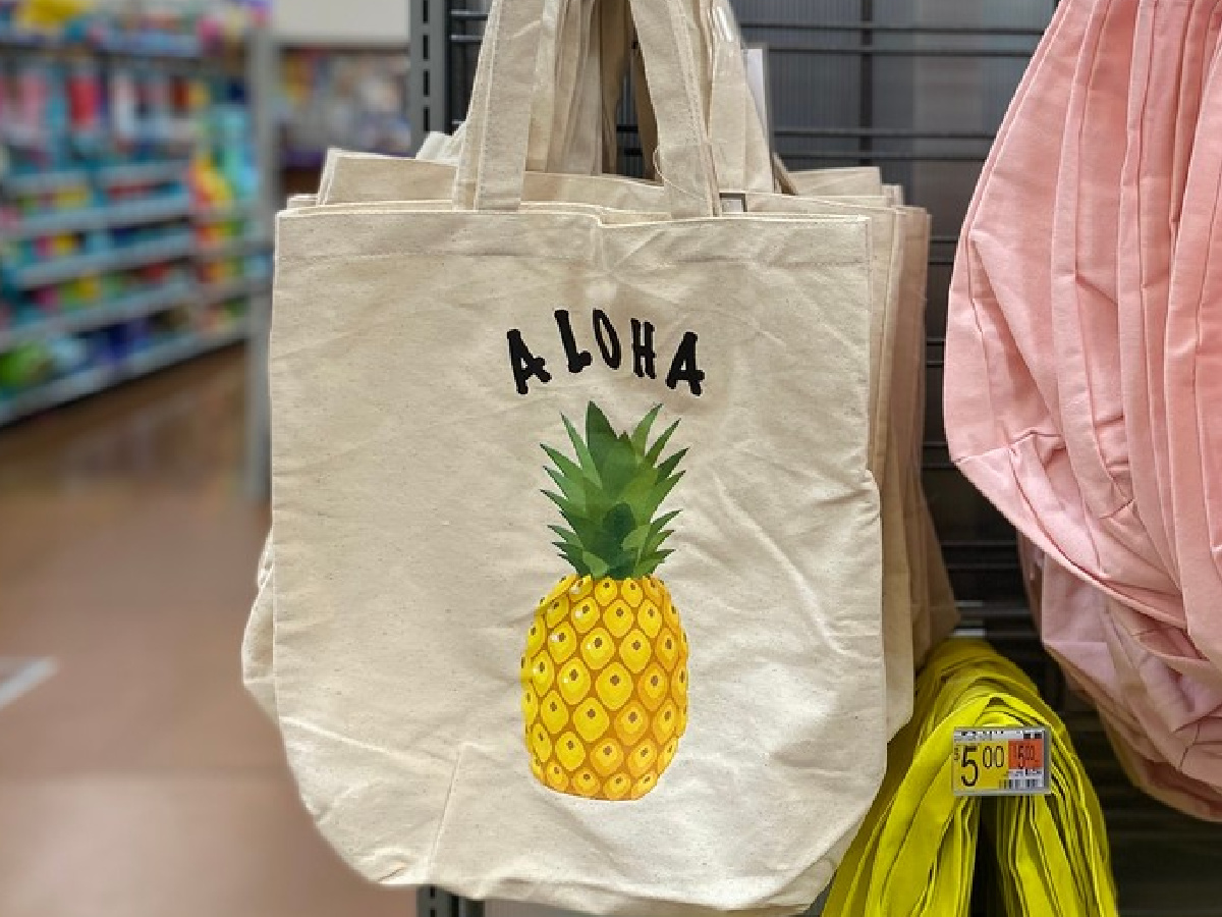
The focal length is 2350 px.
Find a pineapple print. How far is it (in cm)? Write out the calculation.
Location: (606, 623)
Edge pixels: (599, 799), (603, 414)
Size in pixels = √((603 − 599)² + (799 − 414)²) = 385 px
Real size ≈ 23.1 cm
Distance = focal length × real size / size in pixels = 2350 × 23.1 / 385 = 141.0 cm
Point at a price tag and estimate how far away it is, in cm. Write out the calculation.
Location: (1001, 762)
Edge pixels: (954, 763), (1047, 760)
Size in pixels = √((1047 − 954)² + (763 − 760)²) = 93 px
Real size ≈ 5.7 cm
Distance = focal length × real size / size in pixels = 2350 × 5.7 / 93 = 144.0 cm
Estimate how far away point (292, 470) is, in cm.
141.3
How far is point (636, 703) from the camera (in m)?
1.410
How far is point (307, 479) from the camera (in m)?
1.414
